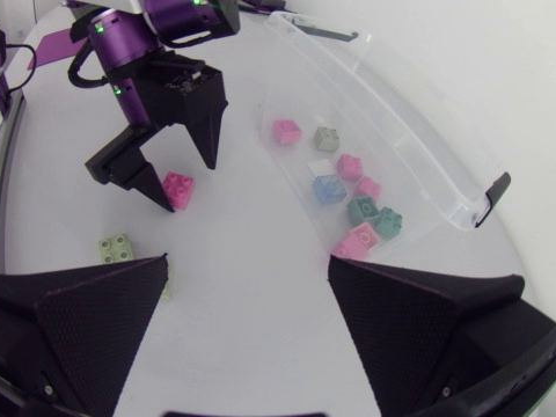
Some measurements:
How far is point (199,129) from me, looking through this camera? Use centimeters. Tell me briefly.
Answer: The camera is 26.4 centimeters from point (199,129).
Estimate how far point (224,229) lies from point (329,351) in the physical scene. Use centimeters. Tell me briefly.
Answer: About 16.9 centimeters.
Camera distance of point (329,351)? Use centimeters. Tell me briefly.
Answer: Roughly 23.5 centimeters from the viewpoint.
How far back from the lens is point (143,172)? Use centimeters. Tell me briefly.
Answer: Somewhere near 19.7 centimeters.
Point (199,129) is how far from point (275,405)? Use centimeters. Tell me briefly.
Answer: About 28.8 centimeters apart.
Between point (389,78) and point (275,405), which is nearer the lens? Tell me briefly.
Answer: The nearer one is point (275,405).
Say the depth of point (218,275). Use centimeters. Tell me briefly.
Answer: Somewhere near 24.7 centimeters.
